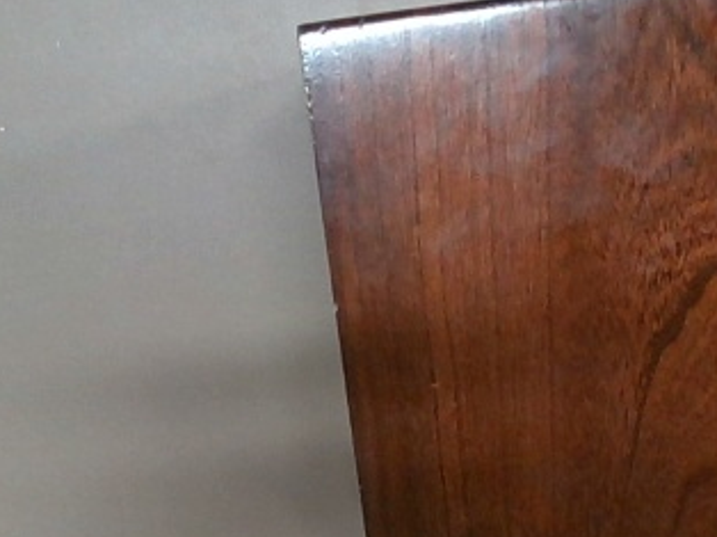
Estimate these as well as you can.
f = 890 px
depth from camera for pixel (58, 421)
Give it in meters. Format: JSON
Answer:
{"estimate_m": 0.583}
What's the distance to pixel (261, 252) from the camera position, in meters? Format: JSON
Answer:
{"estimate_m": 0.570}
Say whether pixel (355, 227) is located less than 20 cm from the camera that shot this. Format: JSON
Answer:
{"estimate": false}
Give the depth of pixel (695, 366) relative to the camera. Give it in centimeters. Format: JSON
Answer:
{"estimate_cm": 37.3}
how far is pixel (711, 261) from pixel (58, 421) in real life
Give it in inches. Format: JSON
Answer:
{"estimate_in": 16.6}
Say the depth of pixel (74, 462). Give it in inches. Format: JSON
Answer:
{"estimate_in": 23.1}
